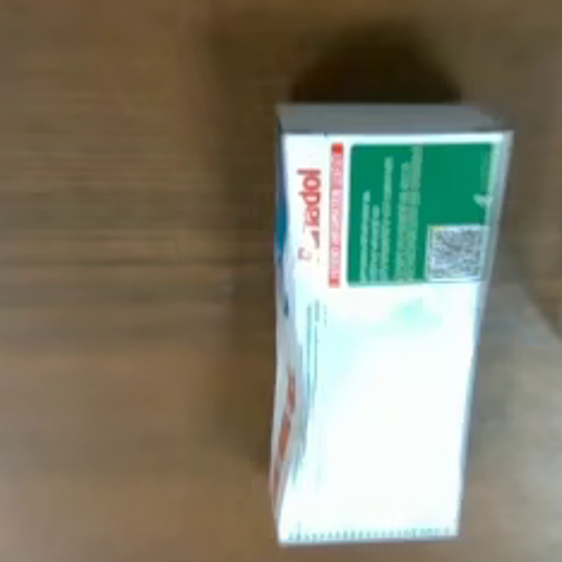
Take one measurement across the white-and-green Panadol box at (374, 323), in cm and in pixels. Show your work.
Actual size ≈ 4.8 cm
Edge pixels: (280, 322), (480, 326)
Apparent size = √((480 − 280)² + (326 − 322)²) = 200 px
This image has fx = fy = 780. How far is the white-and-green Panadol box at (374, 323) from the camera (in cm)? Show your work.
Depth = focal length × actual size / apparent size = 780 × 4.8 / 200 = 18.7 cm
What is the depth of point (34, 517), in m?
0.239
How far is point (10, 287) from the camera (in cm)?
20.7
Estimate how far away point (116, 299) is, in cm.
21.2
